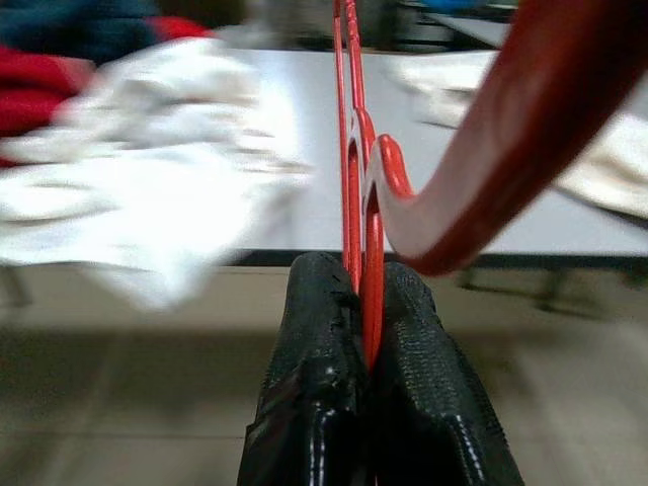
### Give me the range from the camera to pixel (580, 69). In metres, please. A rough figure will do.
0.04

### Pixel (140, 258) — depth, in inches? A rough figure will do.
10

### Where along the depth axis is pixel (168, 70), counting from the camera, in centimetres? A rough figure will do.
39

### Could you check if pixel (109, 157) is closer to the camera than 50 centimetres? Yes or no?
yes

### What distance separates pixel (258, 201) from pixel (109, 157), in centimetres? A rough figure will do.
16

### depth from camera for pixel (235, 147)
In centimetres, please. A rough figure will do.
35

